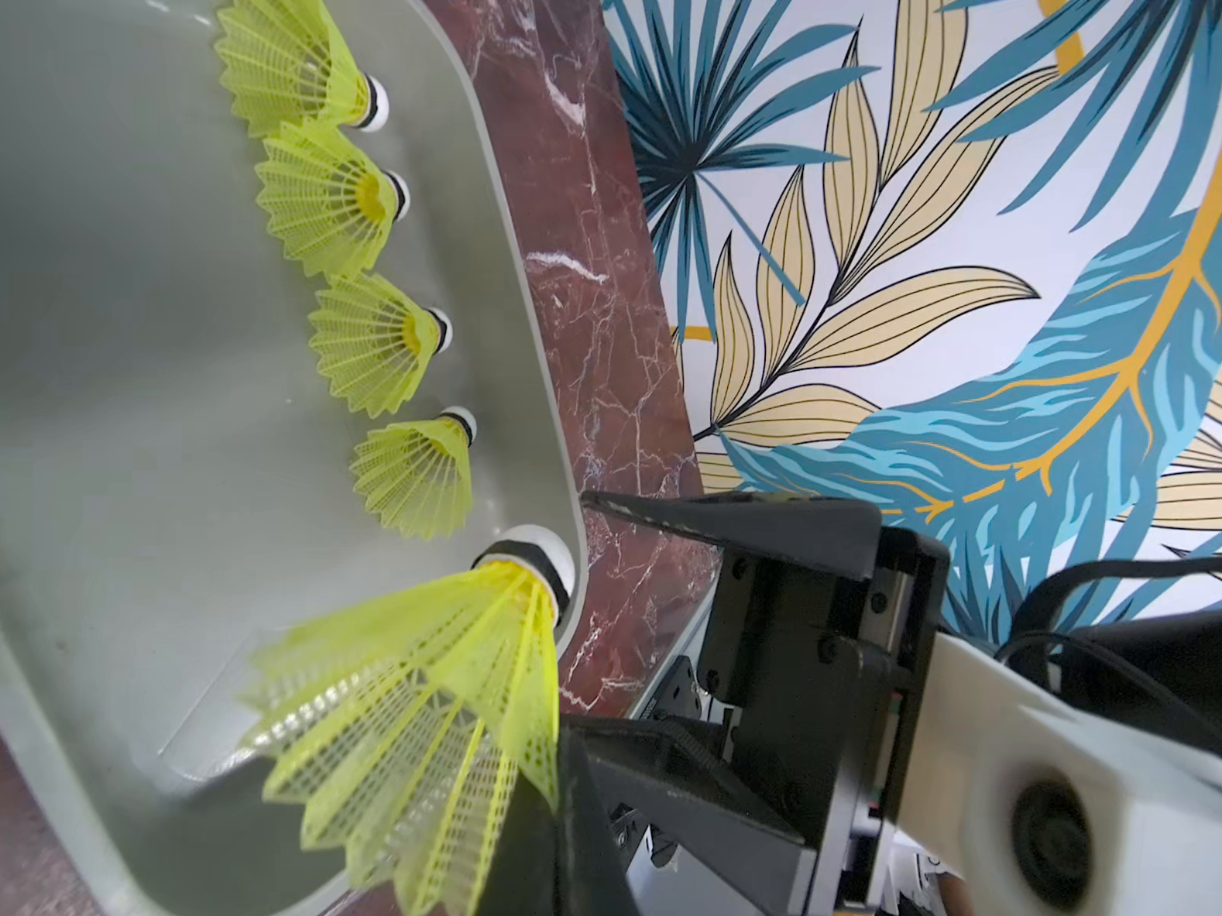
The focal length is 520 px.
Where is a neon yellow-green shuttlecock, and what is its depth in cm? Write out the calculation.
Pixel: (375, 340)
Edges: (331, 392), (401, 293)
Apparent span = sqrt((401 - 331)**2 + (392 - 293)**2) = 121 px
Physical span ~ 6.3 cm
Depth = focal length * physical span / apparent span = 520 * 6.3 / 121 = 27.1 cm
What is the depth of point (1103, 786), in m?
0.084
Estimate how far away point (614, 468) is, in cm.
49.6
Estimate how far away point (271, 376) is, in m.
0.248
